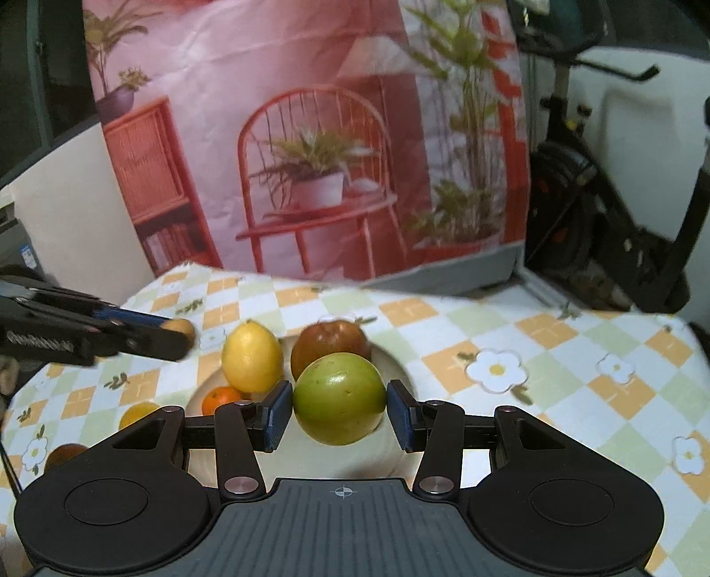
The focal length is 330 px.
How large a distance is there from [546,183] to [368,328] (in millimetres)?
1014

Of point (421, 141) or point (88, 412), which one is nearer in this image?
point (88, 412)

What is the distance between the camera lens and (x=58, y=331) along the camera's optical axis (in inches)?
4.29

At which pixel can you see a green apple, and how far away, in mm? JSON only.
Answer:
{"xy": [340, 398], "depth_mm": 130}

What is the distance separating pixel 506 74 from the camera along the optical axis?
74.7 centimetres

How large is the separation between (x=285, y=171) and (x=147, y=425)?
2.735 feet

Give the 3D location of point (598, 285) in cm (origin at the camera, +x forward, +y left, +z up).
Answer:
(98.1, -98.0, 9.6)

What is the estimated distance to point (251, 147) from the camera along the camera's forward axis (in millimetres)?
752

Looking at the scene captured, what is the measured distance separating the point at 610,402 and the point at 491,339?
13.7 cm

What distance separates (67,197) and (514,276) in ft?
5.885

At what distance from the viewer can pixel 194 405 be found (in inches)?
10.57

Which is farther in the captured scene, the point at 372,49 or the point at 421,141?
the point at 421,141

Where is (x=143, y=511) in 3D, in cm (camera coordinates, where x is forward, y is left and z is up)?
(4.4, 3.5, -3.6)

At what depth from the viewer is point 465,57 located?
713mm

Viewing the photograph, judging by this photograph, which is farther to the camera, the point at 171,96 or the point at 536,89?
the point at 536,89

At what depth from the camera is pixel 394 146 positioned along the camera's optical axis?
32.72 inches

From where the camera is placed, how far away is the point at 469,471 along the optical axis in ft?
0.634

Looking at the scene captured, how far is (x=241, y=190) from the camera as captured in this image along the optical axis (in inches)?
31.64
